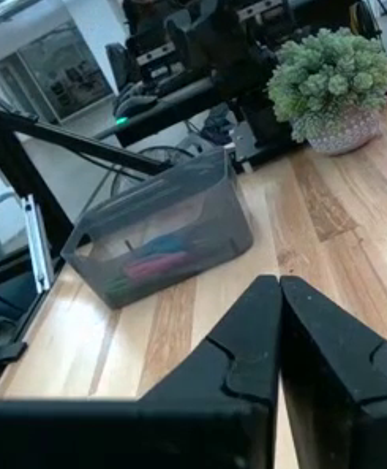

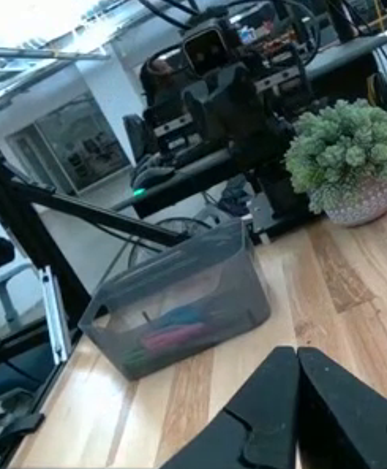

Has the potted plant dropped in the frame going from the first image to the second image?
Yes.
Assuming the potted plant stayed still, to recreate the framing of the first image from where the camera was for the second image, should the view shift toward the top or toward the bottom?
Toward the bottom.
